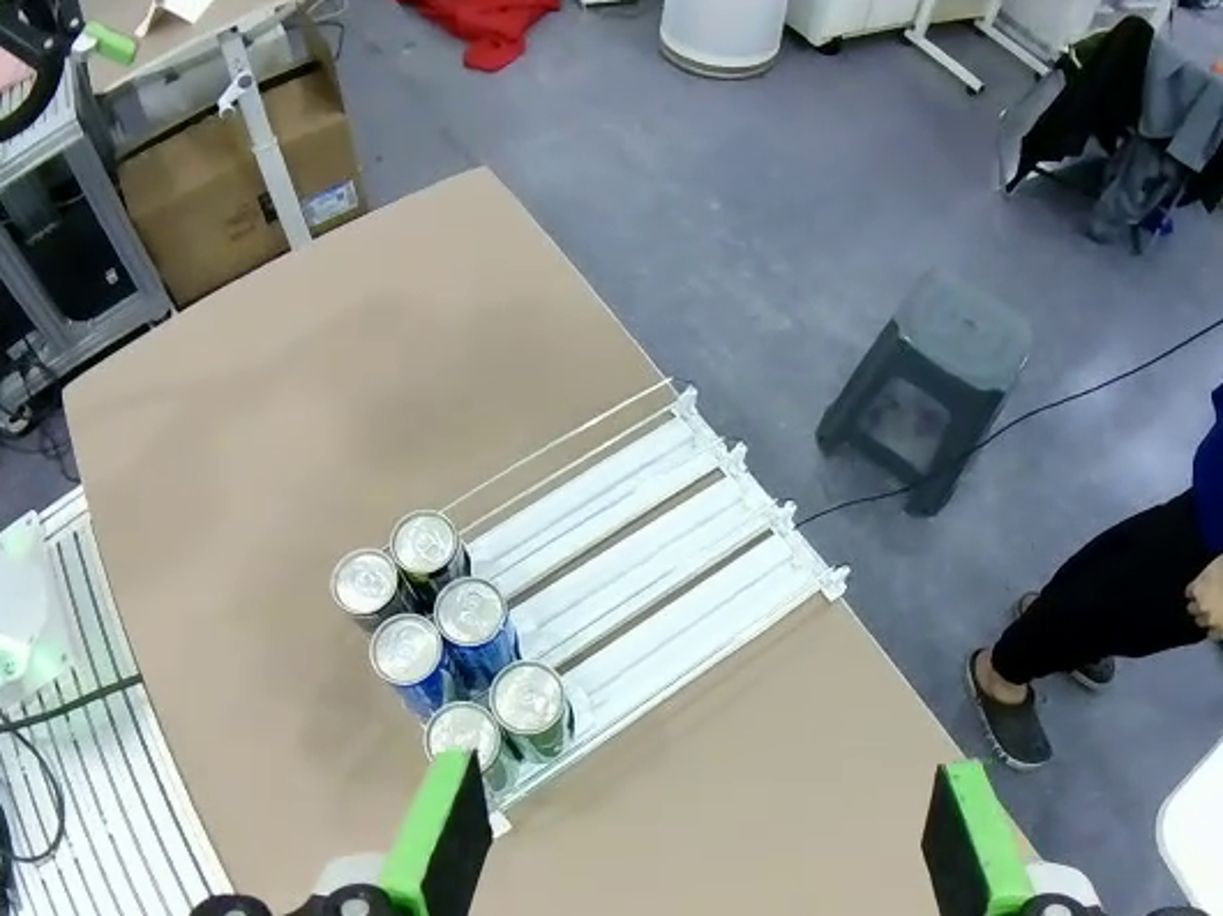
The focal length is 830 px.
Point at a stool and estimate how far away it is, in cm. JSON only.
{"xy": [958, 344], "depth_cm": 149.9}
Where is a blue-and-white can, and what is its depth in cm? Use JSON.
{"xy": [409, 656], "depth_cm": 55.2}
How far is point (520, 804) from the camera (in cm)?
65.5
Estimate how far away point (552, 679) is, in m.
0.561
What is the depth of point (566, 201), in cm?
206.7
